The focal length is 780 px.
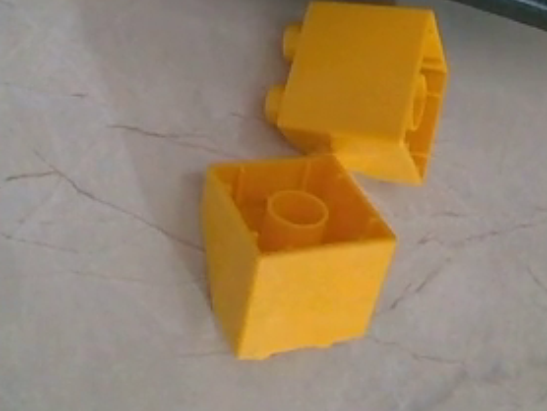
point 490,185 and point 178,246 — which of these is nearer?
point 178,246

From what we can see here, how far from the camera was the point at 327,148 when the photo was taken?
17.6 cm

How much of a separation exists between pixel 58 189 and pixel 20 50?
3.0 cm

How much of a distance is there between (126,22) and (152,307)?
0.06m

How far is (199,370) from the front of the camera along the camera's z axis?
6.76 inches

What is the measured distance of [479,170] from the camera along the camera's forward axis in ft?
0.68

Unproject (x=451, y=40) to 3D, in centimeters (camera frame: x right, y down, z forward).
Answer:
(4.8, -4.4, 20.6)

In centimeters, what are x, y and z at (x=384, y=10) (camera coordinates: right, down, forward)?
(2.5, -4.3, 17.0)

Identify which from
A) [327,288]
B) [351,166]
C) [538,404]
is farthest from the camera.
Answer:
[538,404]

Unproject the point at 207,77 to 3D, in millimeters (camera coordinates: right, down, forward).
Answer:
(-15, -29, 178)

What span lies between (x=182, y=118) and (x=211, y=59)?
0.02 metres

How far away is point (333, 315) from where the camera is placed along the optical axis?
16.3cm

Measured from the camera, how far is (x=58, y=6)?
166mm

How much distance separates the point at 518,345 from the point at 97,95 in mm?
127

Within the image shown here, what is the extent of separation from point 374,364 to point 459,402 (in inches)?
1.07

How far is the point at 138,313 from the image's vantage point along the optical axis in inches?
6.59

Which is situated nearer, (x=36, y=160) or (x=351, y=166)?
(x=36, y=160)

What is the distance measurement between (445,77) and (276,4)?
4.6 centimetres

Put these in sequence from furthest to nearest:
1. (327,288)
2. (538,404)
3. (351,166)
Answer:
(538,404) > (351,166) > (327,288)

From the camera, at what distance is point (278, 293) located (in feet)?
0.50

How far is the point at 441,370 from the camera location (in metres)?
0.20

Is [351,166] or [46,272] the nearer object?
[46,272]

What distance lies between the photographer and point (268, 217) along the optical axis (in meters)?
0.16
